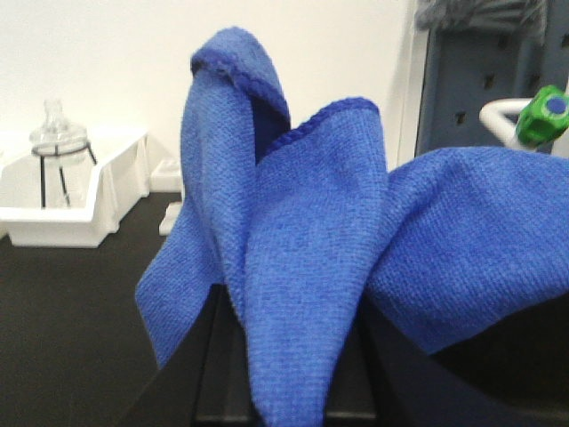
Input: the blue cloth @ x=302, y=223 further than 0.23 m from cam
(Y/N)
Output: N
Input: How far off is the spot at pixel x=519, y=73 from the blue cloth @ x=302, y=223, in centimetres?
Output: 71.9 cm
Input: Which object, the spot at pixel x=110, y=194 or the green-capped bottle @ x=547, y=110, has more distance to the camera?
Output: The spot at pixel x=110, y=194
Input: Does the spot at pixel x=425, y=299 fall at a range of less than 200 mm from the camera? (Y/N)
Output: Y
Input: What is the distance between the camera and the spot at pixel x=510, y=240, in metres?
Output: 0.110 m
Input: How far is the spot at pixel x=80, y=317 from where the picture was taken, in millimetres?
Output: 494 mm
